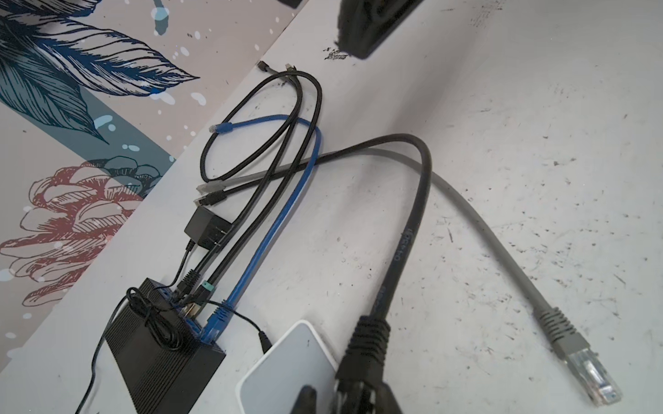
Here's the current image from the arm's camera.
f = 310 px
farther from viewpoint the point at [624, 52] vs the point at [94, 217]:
the point at [94, 217]
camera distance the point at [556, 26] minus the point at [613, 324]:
133 mm
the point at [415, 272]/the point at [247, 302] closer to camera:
the point at [415, 272]
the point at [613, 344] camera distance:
147 mm
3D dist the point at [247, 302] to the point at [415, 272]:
157 mm
